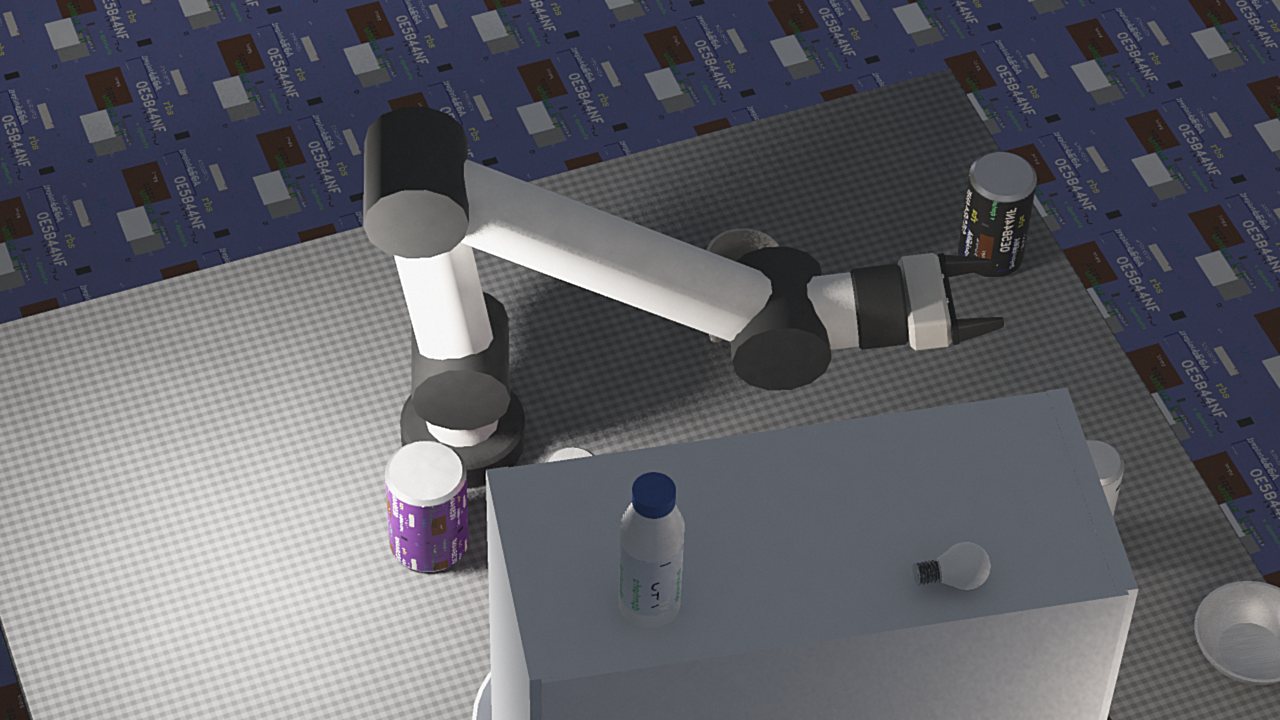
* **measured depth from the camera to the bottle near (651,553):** 2.23 meters
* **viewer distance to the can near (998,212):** 3.18 meters
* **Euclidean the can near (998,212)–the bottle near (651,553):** 1.04 meters
